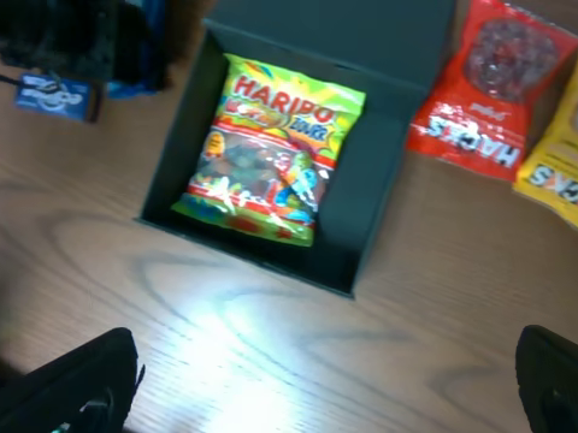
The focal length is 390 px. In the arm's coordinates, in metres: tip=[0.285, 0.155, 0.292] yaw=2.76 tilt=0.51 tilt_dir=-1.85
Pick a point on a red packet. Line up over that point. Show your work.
Red packet: at (472, 118)
Spot straight below the gripper: (339, 272)
Offset right in the picture: about 0.127 m
Offset up in the picture: about 0.147 m
Picture right, in the arm's axes = (cos(yaw), sin(yaw)) = (cos(2.76), sin(2.76)) = (-0.928, 0.372)
Picture up, in the arm's axes = (-sin(yaw), cos(yaw)) = (-0.372, -0.928)
Move = offset right * picture right + offset up * picture up = 0.127 * (-0.928, 0.372) + 0.147 * (-0.372, -0.928) = (-0.173, -0.089) m
New position = tip + move = (0.285, 0.155) + (-0.173, -0.089) = (0.112, 0.066) m
Distance to move = sqrt((-0.173)^2 + (-0.089)^2) = 0.195 m
Lined up already (within 0.02 m)? 0.195 >= 0.02, so no
